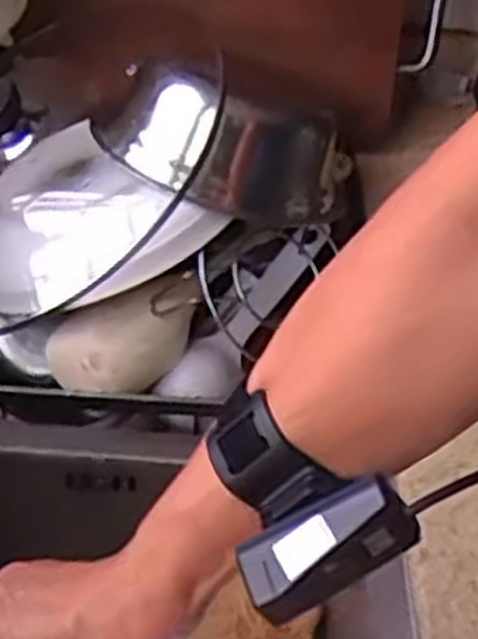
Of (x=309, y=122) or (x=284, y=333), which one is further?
(x=309, y=122)

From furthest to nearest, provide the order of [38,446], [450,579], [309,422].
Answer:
[38,446], [450,579], [309,422]

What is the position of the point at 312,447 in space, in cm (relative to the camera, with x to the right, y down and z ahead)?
(3.0, 5.3, 39.3)

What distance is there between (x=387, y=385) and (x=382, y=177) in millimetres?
455

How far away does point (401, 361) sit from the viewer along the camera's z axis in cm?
37.7

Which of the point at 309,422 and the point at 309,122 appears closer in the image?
the point at 309,422

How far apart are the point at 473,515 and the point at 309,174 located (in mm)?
252

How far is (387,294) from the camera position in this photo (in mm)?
374

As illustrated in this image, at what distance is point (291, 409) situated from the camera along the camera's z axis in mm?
392

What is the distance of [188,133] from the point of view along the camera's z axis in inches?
25.64

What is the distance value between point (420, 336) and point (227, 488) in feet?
0.341

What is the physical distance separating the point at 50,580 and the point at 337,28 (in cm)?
53.3

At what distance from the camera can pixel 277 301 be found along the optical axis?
690 mm

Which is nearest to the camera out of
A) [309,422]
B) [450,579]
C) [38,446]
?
[309,422]

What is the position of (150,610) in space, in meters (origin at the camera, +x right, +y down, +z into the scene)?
(-0.039, 0.129, 0.418)

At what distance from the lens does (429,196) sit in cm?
36.8

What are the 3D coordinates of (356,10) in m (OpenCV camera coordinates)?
(0.094, -0.251, 0.802)

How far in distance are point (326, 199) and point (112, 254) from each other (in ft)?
0.579

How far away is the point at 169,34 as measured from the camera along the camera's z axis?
0.741 meters

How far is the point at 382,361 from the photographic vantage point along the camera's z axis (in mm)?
378

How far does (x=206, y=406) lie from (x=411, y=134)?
1.168ft

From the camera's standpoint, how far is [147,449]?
0.614 metres

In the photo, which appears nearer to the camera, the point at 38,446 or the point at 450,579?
the point at 450,579
